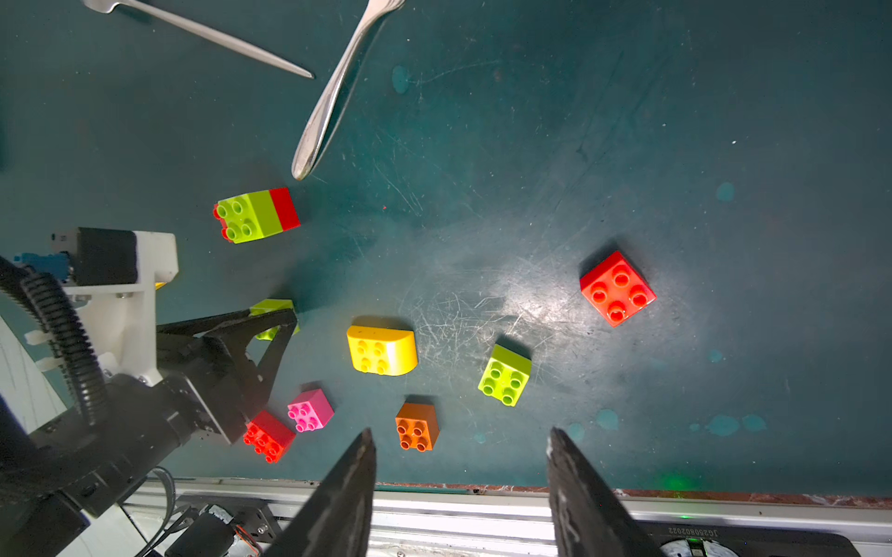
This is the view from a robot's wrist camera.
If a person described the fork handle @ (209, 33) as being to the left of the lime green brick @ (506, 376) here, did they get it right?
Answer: yes
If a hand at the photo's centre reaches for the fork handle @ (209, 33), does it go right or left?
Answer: left
